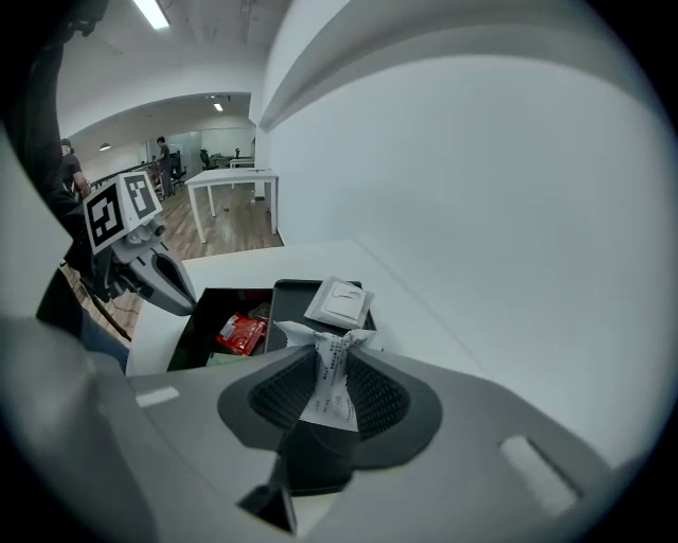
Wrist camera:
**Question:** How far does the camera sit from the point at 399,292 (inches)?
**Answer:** The distance from the camera to the point at 399,292 is 14.8 inches.

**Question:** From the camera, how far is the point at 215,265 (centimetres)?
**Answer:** The range from the camera to the point at 215,265 is 34.2 centimetres.

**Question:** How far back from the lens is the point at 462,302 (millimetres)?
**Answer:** The depth of the point at 462,302 is 271 millimetres.

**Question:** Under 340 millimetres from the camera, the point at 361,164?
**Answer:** No

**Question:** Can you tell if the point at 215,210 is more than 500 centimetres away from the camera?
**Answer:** No

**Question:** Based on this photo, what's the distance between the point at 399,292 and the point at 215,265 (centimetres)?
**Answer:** Taking depth into account, the point at 399,292 and the point at 215,265 are 46.1 centimetres apart.

